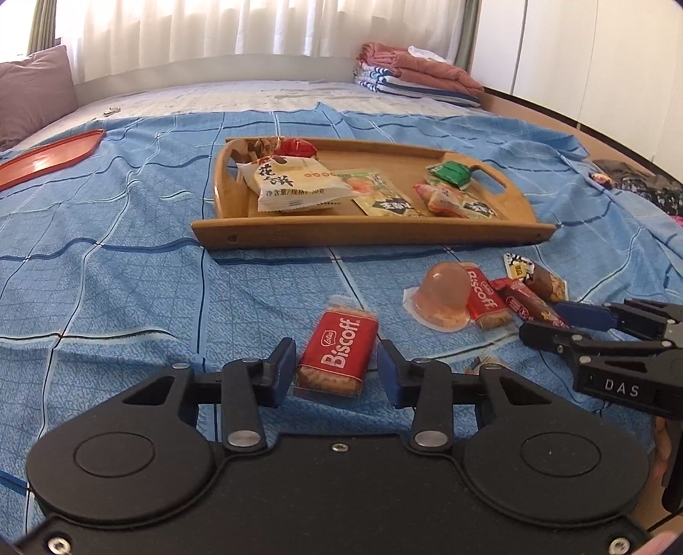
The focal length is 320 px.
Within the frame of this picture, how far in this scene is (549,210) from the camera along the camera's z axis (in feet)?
1.232

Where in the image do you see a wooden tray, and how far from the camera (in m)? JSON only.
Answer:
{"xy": [371, 237], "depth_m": 0.265}

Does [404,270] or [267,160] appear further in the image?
[267,160]

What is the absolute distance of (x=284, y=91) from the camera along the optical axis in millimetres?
1051

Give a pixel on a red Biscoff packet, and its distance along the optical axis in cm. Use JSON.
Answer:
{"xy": [341, 349], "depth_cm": 15.3}

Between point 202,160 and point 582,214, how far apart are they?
0.597 metres

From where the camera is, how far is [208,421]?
12.7cm

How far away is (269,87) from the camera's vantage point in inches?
45.23

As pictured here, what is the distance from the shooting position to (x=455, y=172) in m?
0.398

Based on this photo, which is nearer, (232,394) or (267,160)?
(232,394)

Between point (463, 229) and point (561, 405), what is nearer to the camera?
point (561, 405)

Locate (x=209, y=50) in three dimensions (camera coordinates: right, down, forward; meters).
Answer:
(-0.641, -1.068, 1.188)

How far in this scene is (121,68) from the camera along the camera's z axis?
1058 mm

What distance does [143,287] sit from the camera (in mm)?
192

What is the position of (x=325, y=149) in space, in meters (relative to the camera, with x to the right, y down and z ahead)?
(-0.022, -0.176, 0.448)

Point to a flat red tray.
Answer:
(46, 157)

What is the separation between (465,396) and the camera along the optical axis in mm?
89

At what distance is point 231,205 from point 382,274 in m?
0.139

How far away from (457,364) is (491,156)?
49.4 centimetres

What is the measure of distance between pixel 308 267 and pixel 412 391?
15.8 centimetres
